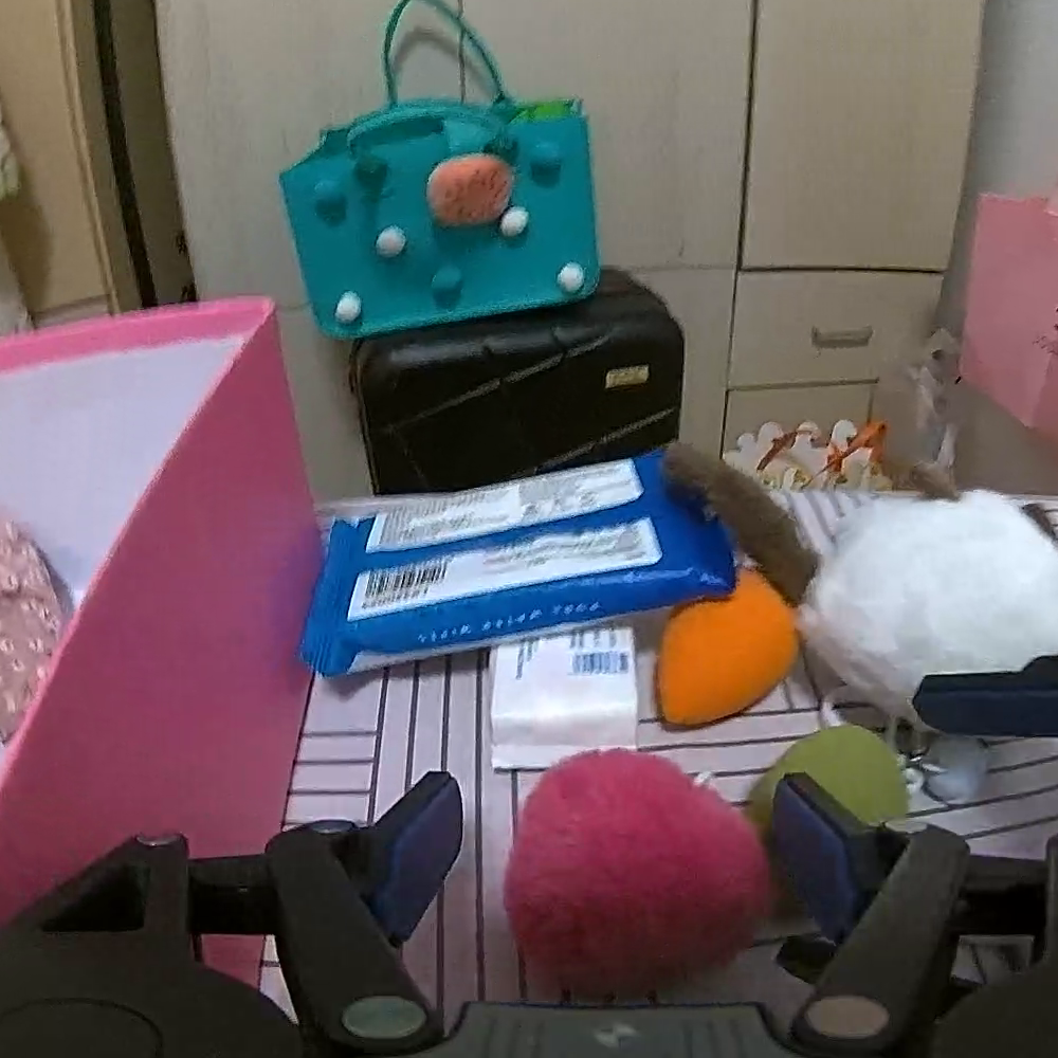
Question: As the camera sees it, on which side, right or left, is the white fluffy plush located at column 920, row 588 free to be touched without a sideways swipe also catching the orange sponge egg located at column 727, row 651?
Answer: right

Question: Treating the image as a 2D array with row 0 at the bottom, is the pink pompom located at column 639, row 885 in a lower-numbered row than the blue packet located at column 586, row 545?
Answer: yes

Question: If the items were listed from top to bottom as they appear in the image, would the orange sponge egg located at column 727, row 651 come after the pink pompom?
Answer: no

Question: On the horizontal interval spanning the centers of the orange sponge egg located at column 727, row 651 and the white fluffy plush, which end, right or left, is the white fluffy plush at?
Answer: right

